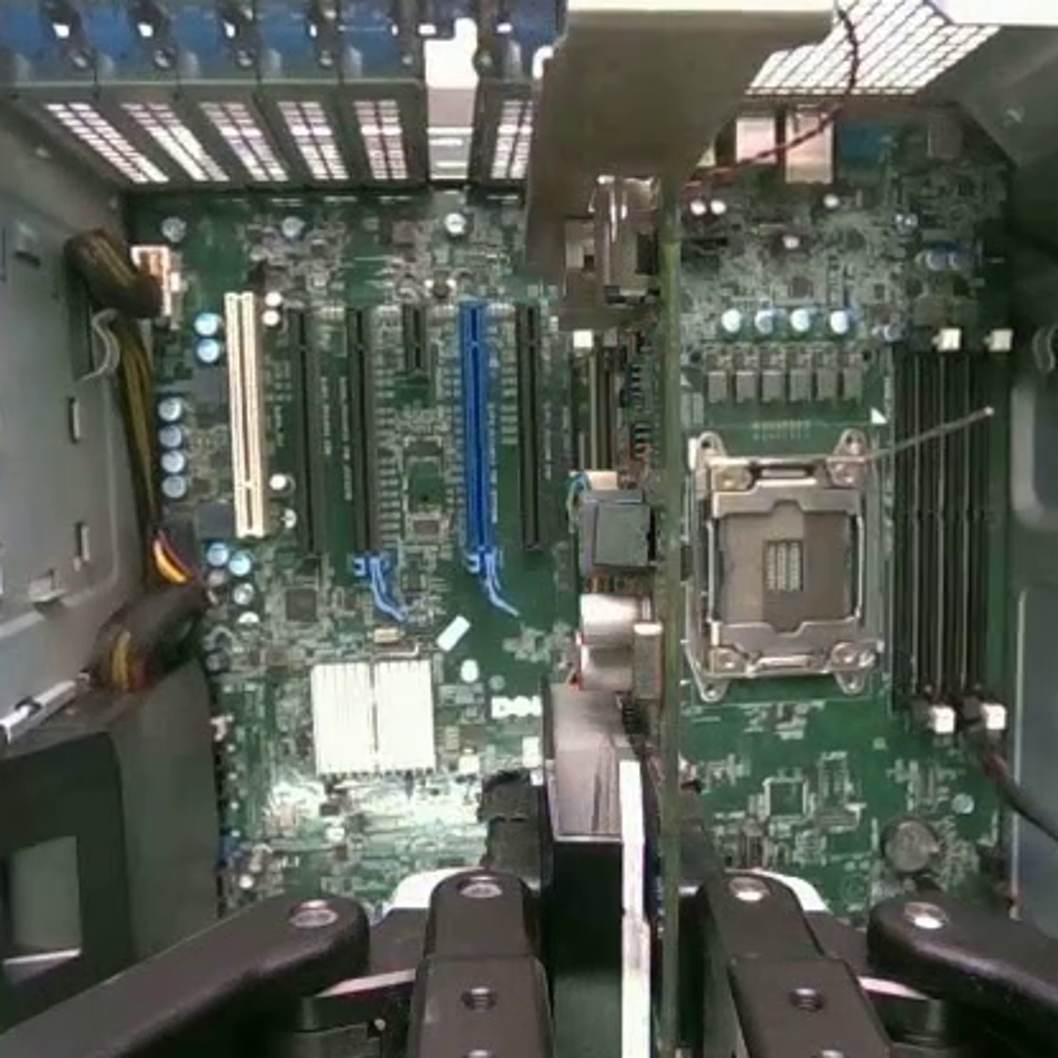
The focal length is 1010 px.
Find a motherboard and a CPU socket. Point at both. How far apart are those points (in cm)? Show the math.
Motherboard: at (404, 457), depth ≈ 37.1 cm
CPU socket: at (783, 600), depth ≈ 38.5 cm
Gap in the image plane ≈ 15.3 cm
Depth gap = 38.5 - 37.1 = 1.4 cm
Total distance = √(gap in the image plane² + depth gap²) = √(15.3² + 1.4²) = 15.4 cm
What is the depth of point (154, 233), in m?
0.36
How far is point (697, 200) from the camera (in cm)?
36.7
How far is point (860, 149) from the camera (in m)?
0.37
